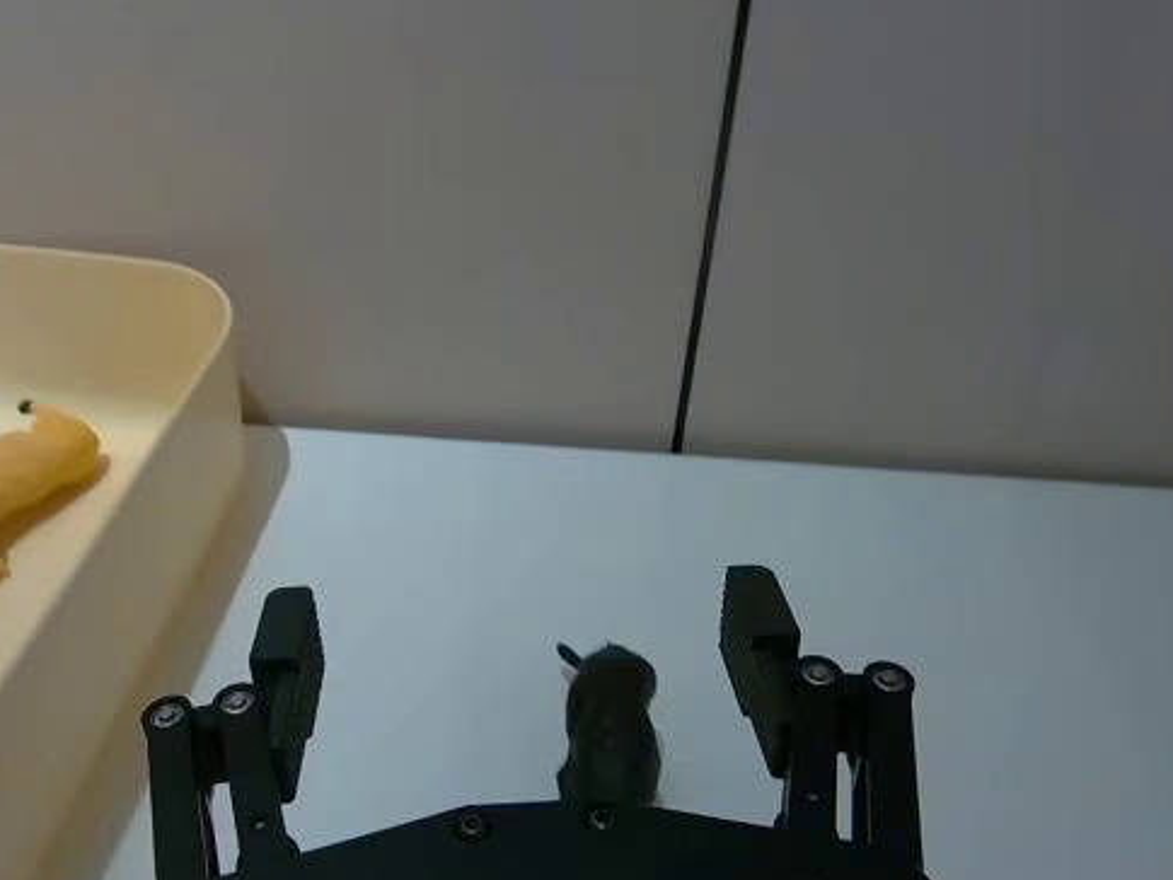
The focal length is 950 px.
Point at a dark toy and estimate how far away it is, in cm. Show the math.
Position in the image: (610, 721)
Edge pixels: (567, 731), (656, 731)
Apparent size = 656 - 567 = 89 px
Physical size ~ 2.4 cm
Distance = focal length * physical size / apparent size = 950 * 2.4 / 89 = 25.6 cm
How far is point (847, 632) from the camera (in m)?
0.342
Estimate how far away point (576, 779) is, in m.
0.247
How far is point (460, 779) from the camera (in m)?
0.293
